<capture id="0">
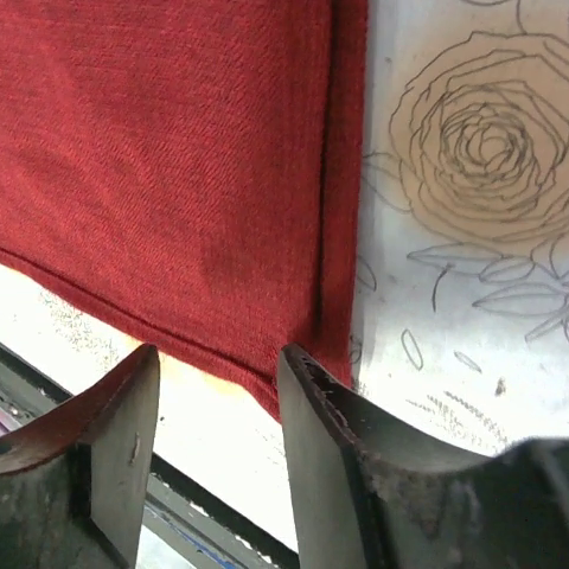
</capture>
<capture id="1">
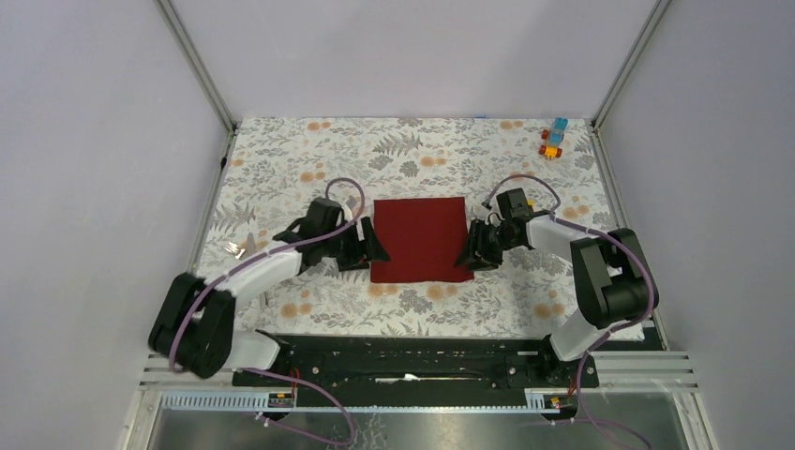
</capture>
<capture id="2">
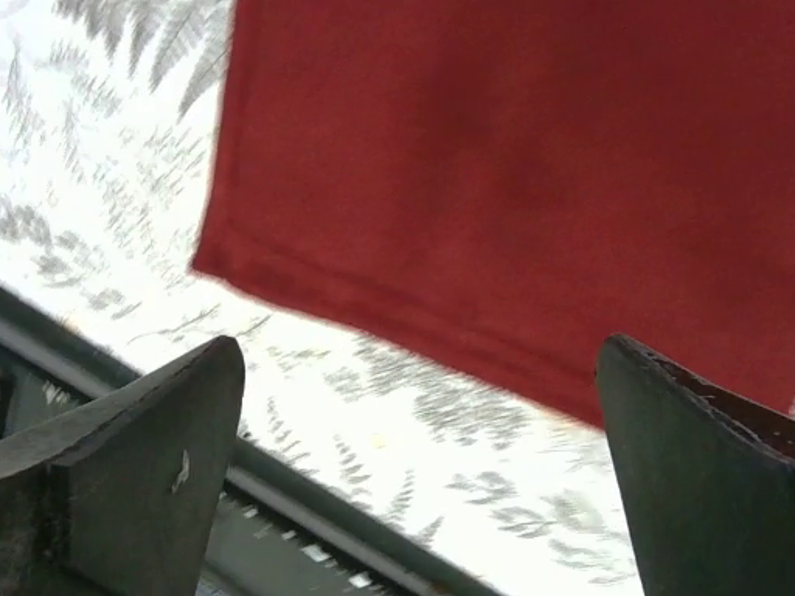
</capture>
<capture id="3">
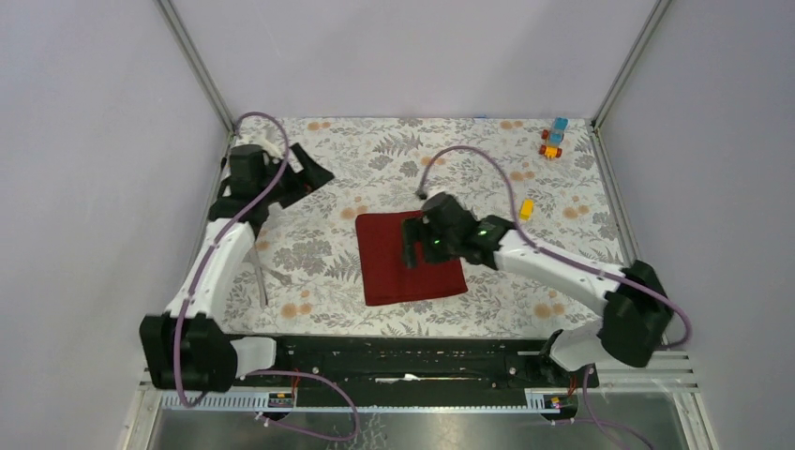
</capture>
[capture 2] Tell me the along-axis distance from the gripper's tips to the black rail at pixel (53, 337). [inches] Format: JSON {"estimate_in": 4.6}
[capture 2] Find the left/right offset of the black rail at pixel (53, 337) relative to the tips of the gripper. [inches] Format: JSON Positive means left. {"left_in": 7.6}
